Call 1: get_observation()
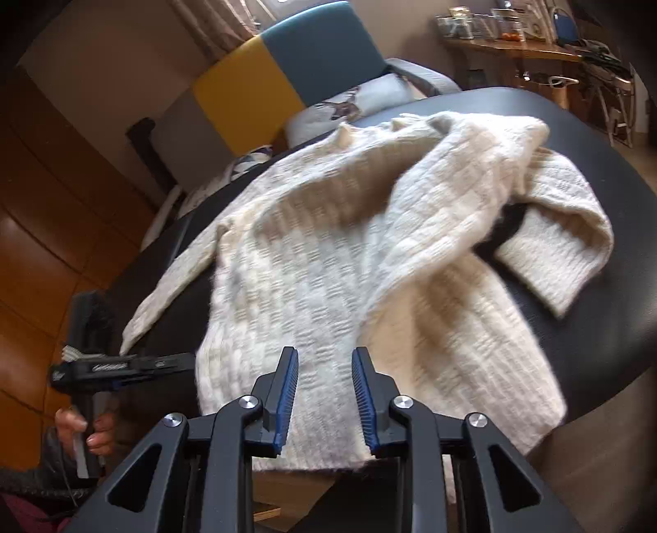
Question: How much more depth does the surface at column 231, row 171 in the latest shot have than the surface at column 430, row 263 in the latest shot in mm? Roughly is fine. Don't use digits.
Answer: Seven hundred twelve millimetres.

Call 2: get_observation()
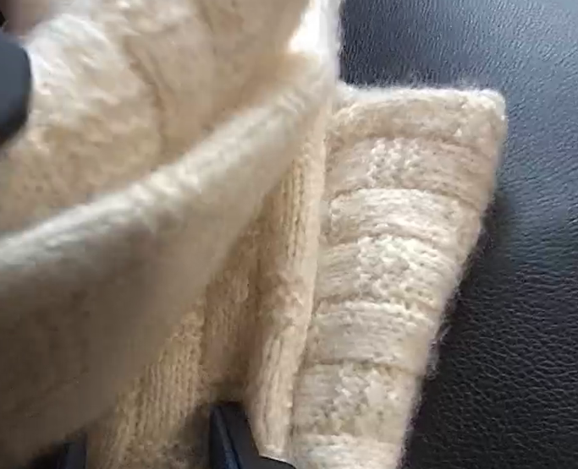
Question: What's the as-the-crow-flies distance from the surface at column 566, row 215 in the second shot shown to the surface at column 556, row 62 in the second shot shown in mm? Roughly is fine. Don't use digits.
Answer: Seventy millimetres.

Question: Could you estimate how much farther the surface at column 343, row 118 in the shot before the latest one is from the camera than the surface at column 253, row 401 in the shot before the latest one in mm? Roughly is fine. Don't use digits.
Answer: Five hundred seventy-seven millimetres.

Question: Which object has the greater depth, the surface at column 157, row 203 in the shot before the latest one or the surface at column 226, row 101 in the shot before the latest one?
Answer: The surface at column 157, row 203 in the shot before the latest one.

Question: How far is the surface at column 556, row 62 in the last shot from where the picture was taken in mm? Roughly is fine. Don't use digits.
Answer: One hundred seventy-nine millimetres.

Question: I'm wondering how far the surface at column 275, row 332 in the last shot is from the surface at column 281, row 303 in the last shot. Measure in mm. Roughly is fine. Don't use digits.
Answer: Six millimetres.

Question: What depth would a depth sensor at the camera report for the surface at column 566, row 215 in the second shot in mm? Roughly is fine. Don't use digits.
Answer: One hundred forty-nine millimetres.

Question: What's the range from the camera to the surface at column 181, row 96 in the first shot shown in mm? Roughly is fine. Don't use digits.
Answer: Seven hundred fifty-nine millimetres.

